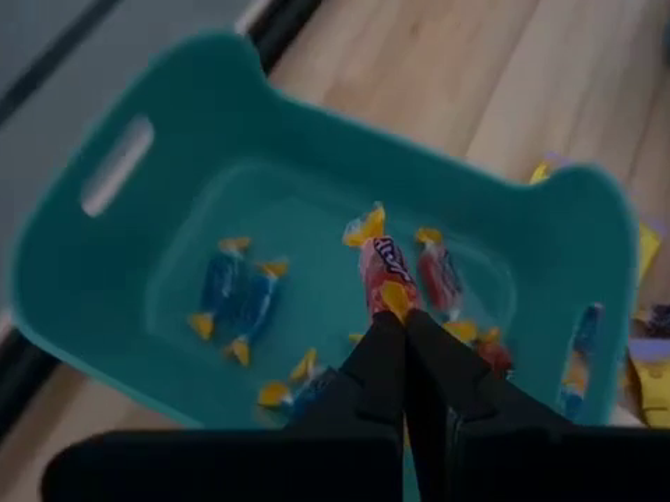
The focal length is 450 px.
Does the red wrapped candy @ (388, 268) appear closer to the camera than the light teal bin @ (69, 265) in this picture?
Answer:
Yes
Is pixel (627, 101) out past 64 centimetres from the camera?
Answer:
No
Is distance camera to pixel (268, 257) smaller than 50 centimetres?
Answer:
Yes
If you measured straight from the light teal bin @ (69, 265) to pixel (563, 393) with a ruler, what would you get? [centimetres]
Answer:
Roughly 19.4 centimetres
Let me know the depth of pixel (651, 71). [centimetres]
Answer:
Roughly 29.1 centimetres
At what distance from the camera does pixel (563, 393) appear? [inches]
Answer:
Roughly 6.6 inches
